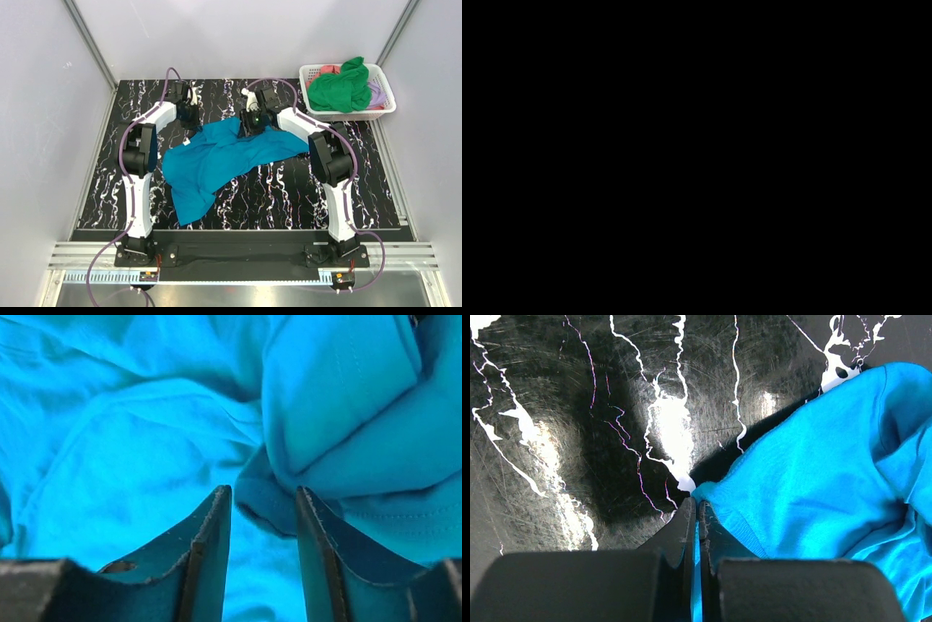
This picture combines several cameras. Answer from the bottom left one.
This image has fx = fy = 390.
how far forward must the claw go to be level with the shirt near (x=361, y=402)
0.016 m
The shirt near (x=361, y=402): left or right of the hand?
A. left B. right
B
